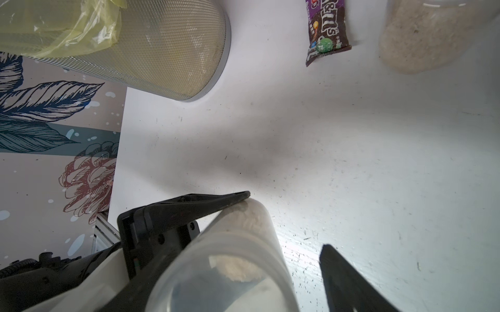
To slide the jar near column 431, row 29 toward the centre of the photo, which side of it should I push, right or left?
right

When the wrist drifts right in the image from above the jar, is it going toward or away from the candy packet near column 329, row 41?
away from

